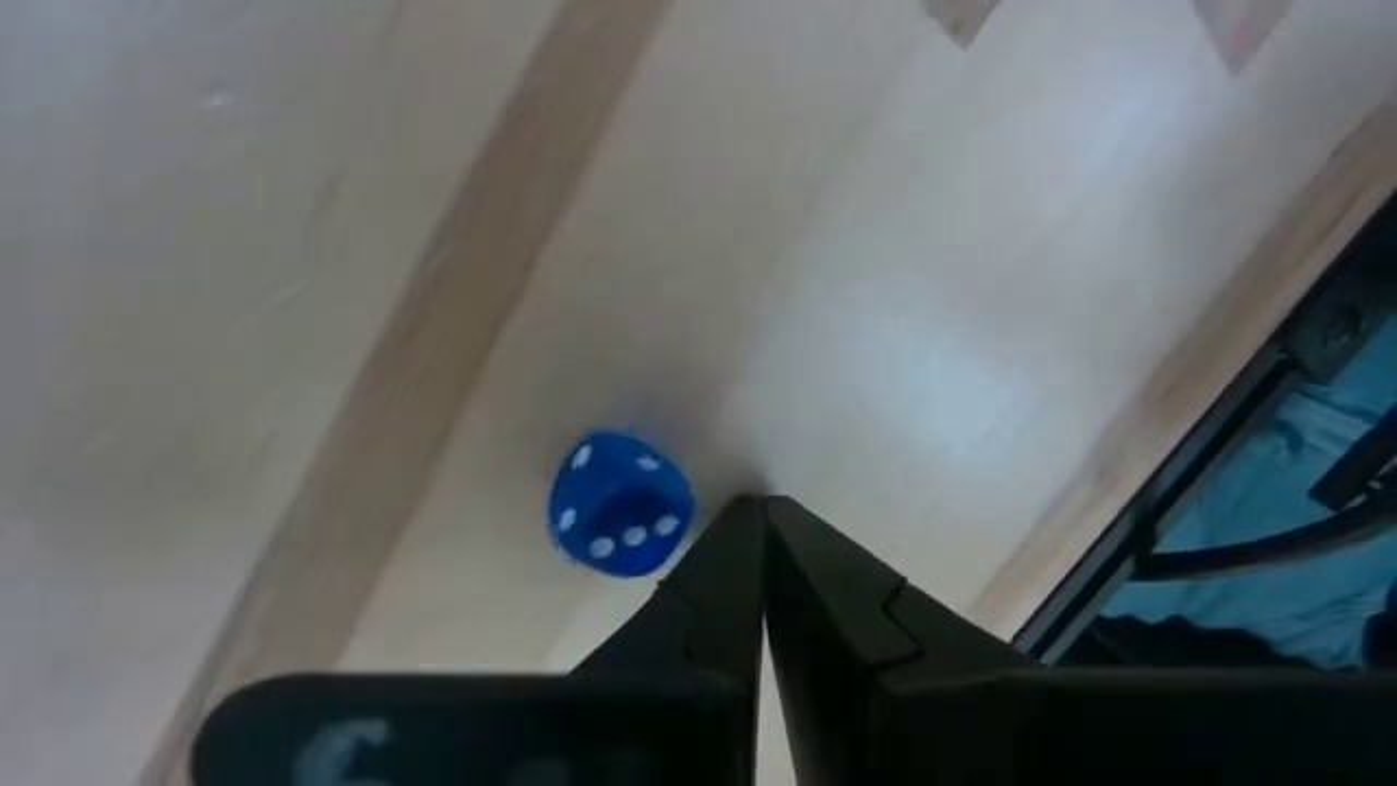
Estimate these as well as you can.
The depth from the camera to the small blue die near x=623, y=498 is 8.8 cm.
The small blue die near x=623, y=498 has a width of 1.8 cm.
